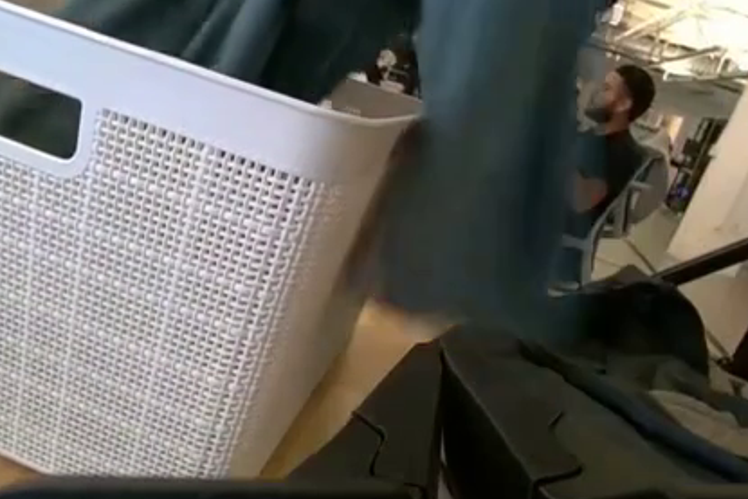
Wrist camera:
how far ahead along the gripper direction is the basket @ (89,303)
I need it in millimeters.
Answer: 126 mm.
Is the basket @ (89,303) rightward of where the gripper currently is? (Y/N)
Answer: N.
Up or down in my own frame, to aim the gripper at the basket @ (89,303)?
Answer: Down.
